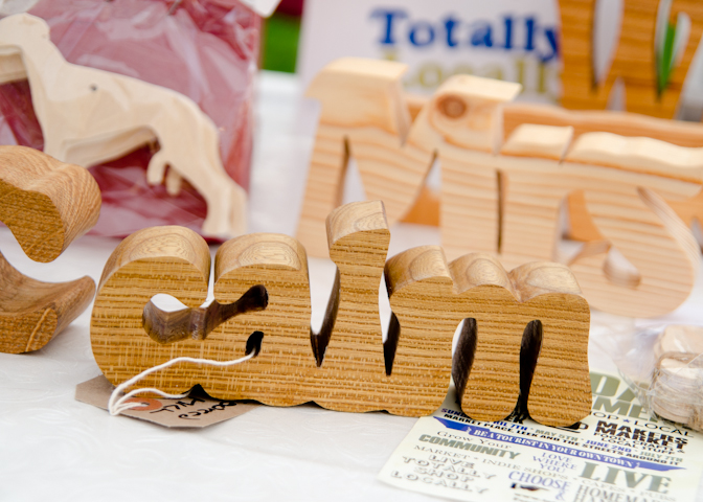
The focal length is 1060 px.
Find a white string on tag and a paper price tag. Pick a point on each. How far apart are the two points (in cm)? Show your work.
White string on tag: at (120, 388), depth ≈ 41.9 cm
Paper price tag: at (165, 407), depth ≈ 42.6 cm
Offset across the image ≈ 1.9 cm
Depth offset = 42.6 - 41.9 = 0.7 cm
Straight-line distance = sqrt(offset across the image^2 + depth offset^2) = sqrt(1.9^2 + 0.7^2) = 2.0 cm
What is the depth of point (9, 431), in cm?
40.1
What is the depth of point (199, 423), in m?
0.415
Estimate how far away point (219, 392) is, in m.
0.437
